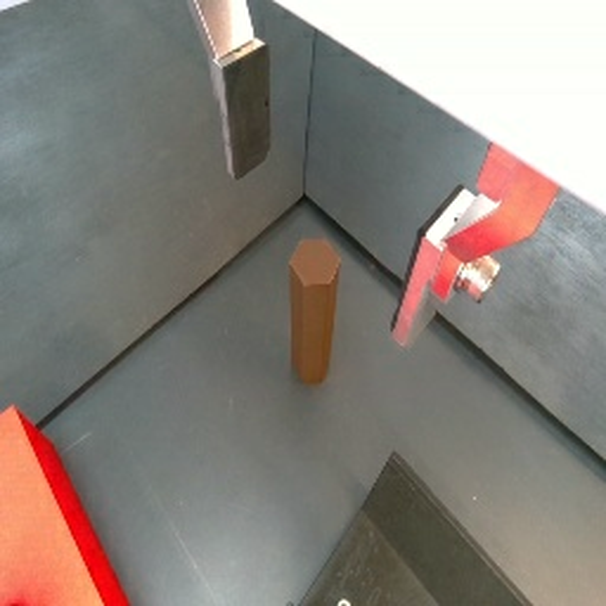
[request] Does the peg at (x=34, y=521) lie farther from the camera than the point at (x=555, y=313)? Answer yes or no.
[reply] no
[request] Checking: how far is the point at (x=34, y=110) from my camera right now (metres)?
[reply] roughly 0.277 m
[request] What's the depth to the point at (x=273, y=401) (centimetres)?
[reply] roughly 30.5 cm
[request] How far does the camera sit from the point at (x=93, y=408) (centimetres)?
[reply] roughly 30.1 cm
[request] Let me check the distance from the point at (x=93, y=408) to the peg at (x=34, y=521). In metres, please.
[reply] roughly 0.093 m
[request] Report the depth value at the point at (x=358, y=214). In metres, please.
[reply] roughly 0.373 m
